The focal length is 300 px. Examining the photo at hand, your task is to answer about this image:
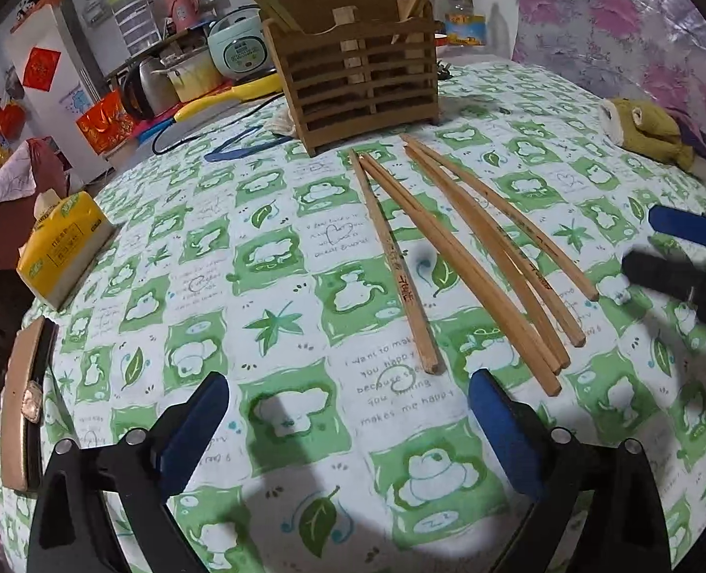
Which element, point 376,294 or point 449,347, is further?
point 376,294

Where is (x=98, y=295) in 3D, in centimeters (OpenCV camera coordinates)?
(-22.2, 0.7, 19.0)

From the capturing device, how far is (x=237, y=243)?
7.51 inches

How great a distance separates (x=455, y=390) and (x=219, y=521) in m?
0.114

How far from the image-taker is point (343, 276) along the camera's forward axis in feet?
0.517

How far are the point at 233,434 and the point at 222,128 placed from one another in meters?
0.440

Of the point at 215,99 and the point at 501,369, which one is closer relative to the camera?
the point at 501,369

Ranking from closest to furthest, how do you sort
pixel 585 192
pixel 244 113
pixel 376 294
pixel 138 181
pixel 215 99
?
pixel 376 294 < pixel 585 192 < pixel 138 181 < pixel 244 113 < pixel 215 99

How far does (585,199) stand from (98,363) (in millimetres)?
369

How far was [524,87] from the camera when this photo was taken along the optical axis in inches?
13.08

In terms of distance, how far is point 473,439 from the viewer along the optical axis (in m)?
0.097

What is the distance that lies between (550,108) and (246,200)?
384mm

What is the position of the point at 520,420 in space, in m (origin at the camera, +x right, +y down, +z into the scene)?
(0.051, 0.040, 0.073)

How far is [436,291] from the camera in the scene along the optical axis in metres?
0.143

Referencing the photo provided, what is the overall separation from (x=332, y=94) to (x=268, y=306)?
190 mm

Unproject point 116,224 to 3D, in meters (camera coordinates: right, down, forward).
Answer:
(-0.277, -0.074, 0.264)

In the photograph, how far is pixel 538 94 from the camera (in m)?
0.310

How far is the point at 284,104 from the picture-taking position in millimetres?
386

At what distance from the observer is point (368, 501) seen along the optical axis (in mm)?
88

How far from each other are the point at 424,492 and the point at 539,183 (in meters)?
0.213

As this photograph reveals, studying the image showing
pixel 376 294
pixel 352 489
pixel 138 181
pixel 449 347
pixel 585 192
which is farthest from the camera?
pixel 138 181

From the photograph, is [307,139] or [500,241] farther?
[307,139]

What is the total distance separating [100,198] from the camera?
370 millimetres
